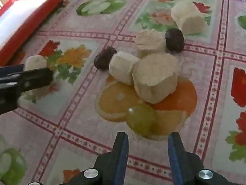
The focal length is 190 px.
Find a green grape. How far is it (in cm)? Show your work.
Position in the image: (141, 119)
Endpoints: (126, 114), (156, 124)
Size in pixels = sqrt((156 - 126)^2 + (124 - 114)^2) = 32 px
Real size: about 2.5 cm
Depth = focal length * real size / size in pixels = 190 * 2.5 / 32 = 14.8 cm
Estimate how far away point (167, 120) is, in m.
0.150
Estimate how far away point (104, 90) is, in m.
0.176
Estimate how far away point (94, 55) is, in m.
0.205
